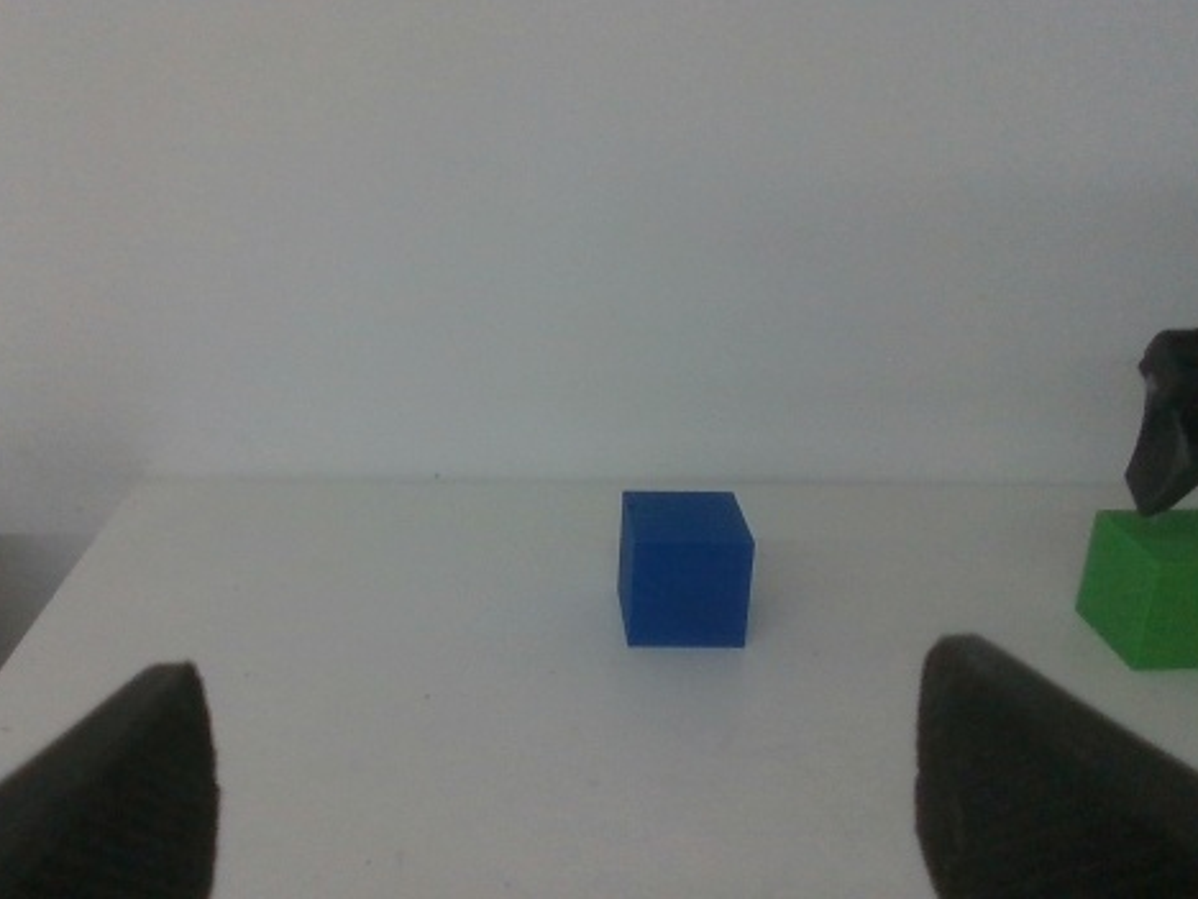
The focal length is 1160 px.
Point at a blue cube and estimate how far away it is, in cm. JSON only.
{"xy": [684, 567], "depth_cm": 48.3}
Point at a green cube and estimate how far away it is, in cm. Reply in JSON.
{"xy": [1173, 587], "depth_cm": 46.8}
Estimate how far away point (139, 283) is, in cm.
61.8
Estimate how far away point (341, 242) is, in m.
0.609
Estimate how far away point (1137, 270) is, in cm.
61.4
